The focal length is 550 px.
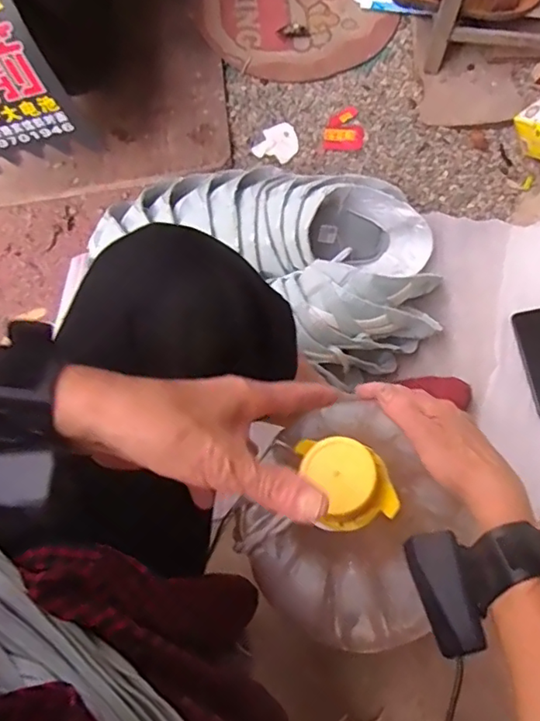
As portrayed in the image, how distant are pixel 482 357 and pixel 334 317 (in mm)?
236

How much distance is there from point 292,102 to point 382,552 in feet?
2.706

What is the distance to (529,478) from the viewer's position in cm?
69.0

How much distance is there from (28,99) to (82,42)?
10.12 inches

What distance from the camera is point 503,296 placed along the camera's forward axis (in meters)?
0.780

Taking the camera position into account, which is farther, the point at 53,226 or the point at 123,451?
the point at 53,226

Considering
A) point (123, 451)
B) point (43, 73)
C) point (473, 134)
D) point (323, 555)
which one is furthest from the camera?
point (473, 134)

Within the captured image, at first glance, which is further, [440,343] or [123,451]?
[440,343]

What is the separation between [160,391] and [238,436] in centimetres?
5.0

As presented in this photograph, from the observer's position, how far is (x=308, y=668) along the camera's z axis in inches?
26.74

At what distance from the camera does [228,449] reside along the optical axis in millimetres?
287

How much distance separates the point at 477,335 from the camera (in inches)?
30.40

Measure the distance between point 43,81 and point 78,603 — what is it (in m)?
0.696

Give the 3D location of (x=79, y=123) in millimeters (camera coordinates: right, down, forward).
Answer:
(-307, -387, 918)

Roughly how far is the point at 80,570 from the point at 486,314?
2.091 ft

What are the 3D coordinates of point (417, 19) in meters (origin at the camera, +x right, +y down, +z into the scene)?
(0.270, -0.626, 0.961)

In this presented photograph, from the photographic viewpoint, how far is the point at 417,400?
435 millimetres

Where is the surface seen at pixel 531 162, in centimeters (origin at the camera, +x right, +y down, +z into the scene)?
(44.3, -33.5, 87.6)

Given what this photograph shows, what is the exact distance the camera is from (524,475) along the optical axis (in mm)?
695

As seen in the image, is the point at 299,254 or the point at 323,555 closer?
the point at 323,555

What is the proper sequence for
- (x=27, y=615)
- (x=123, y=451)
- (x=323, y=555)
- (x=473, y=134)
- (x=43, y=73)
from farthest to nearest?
(x=473, y=134), (x=43, y=73), (x=323, y=555), (x=27, y=615), (x=123, y=451)

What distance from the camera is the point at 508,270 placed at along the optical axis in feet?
2.594

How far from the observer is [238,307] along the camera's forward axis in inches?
16.03
